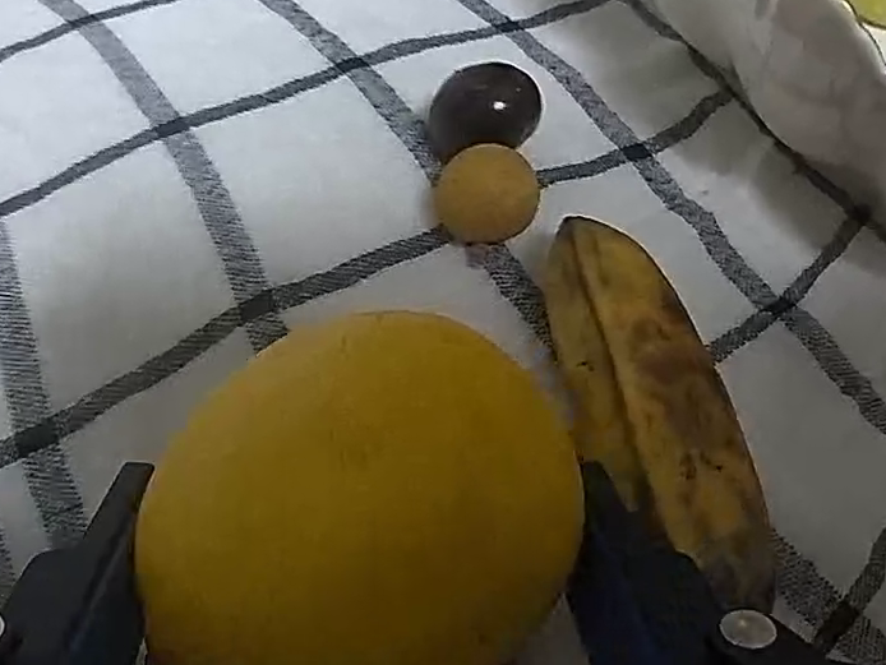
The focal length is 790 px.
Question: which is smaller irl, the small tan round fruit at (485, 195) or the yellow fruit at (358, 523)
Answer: small tan round fruit

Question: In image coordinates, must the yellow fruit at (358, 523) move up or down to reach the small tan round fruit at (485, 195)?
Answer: up

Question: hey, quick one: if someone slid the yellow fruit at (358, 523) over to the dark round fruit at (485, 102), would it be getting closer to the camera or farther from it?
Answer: farther

